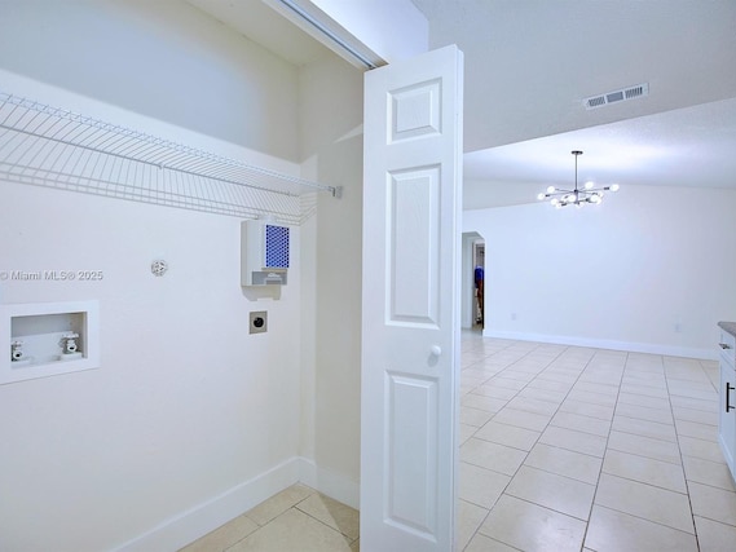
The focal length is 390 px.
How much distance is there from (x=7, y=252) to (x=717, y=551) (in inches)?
131

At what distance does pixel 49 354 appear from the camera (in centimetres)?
144

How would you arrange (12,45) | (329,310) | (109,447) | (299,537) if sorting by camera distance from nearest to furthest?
(12,45)
(109,447)
(299,537)
(329,310)

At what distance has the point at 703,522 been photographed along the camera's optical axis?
2.16 metres

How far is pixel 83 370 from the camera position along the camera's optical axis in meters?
1.50

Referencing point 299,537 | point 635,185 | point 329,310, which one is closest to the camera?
point 299,537

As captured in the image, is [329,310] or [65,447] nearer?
[65,447]

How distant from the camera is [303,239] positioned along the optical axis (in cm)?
244

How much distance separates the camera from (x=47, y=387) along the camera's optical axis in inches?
55.1

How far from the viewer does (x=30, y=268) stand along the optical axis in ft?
4.43

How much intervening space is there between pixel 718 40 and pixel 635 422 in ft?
9.99

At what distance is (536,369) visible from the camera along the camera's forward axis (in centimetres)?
559

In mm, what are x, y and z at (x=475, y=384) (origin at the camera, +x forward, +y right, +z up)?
(4804, 1306, -1332)

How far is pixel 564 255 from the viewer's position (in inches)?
294

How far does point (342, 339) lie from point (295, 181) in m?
0.95

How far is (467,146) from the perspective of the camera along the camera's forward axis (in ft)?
12.3

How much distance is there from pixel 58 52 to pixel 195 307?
1.17 meters

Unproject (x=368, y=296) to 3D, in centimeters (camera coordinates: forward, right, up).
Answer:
(177, 0, -10)

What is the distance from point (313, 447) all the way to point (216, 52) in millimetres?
2332

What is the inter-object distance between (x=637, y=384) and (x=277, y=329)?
4.68 metres

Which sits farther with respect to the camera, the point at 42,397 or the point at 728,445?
the point at 728,445

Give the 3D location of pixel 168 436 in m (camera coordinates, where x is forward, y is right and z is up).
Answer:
(1.80, -0.95, -0.76)
